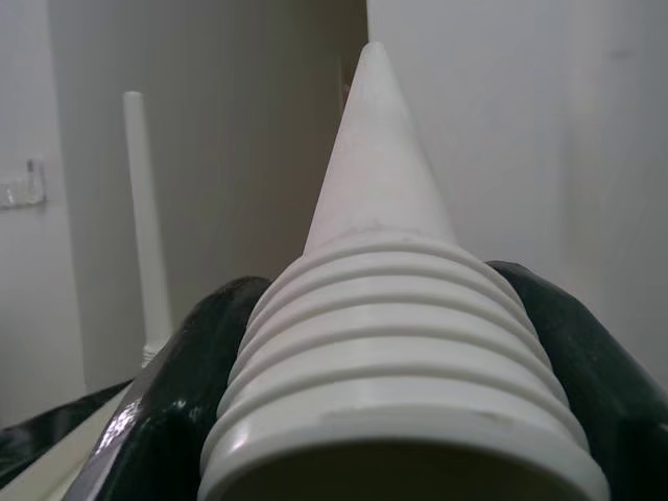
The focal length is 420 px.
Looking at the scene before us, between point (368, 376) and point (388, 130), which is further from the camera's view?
point (388, 130)

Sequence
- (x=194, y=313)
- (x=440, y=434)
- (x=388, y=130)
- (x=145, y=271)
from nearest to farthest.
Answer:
(x=440, y=434) < (x=194, y=313) < (x=388, y=130) < (x=145, y=271)

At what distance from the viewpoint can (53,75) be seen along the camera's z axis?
0.846 metres

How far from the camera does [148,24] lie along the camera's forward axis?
2.657ft

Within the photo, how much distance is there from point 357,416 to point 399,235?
2.7cm

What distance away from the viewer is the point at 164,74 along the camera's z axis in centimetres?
81.6

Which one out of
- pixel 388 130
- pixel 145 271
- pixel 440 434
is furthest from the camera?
pixel 145 271

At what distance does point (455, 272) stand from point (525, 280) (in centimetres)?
2.2

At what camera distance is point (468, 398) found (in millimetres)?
54

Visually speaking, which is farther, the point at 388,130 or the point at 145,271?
the point at 145,271

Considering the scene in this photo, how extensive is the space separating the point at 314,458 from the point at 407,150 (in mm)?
66

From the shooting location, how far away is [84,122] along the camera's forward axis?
848 mm

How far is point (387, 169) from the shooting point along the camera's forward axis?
87 mm

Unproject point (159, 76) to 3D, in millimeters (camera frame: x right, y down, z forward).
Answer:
(-340, -328, 818)

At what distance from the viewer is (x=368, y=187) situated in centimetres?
8.2

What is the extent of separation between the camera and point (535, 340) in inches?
2.51

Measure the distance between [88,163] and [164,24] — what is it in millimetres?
315

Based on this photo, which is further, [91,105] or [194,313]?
[91,105]

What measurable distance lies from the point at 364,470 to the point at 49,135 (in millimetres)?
1027

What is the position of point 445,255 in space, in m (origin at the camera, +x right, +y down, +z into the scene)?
(0.017, 0.001, 0.063)

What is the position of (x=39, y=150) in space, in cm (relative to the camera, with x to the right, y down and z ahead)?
(-61.5, -19.8, 87.7)

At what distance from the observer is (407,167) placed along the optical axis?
89mm
